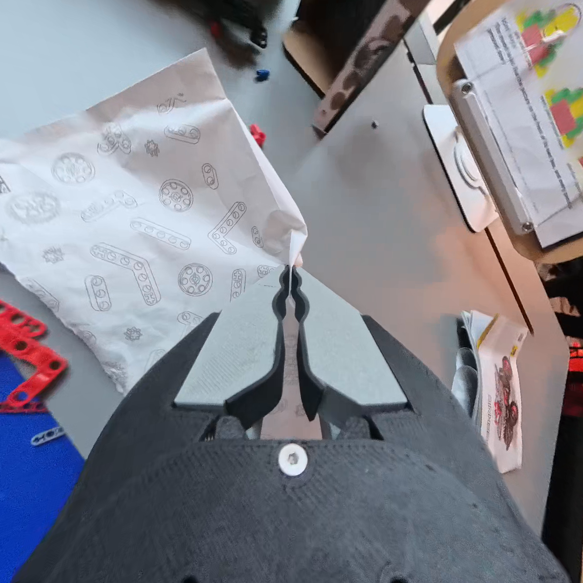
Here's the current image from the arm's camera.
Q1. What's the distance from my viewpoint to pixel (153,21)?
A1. Approximately 18.3 centimeters.

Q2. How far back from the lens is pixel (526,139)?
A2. Approximately 30.1 centimeters.

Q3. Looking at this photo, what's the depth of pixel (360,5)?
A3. Approximately 24.9 centimeters.

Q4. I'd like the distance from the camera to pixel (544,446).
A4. Approximately 40.1 centimeters.

